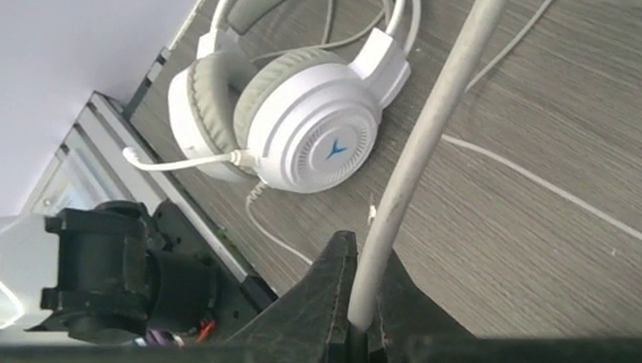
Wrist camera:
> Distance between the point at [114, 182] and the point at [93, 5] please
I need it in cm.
19.0 cm.
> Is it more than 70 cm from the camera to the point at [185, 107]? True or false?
False.
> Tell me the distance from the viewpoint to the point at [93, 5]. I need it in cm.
62.9 cm.
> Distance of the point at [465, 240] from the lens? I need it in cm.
36.9 cm.
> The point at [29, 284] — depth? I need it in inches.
13.8 in.
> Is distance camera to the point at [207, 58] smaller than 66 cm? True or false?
True.
